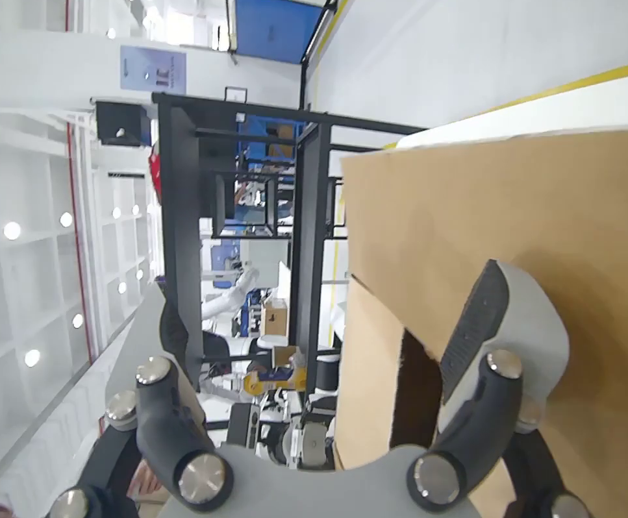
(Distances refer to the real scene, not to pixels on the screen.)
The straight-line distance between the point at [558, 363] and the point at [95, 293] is 5.79 m.
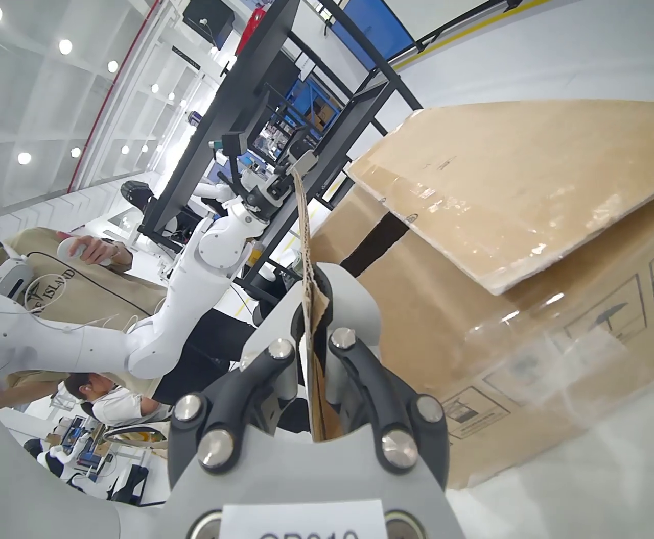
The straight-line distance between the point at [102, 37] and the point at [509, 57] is 4.94 m.
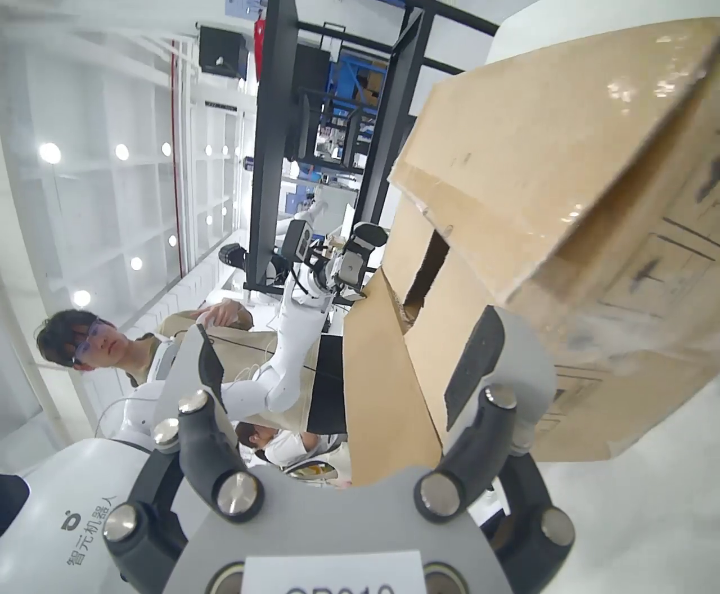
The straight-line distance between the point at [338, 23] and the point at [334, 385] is 3.59 m.
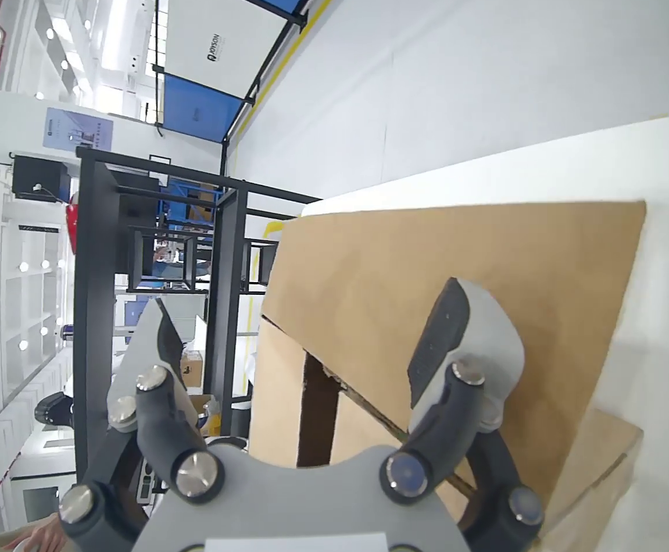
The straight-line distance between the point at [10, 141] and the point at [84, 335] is 3.64 m.
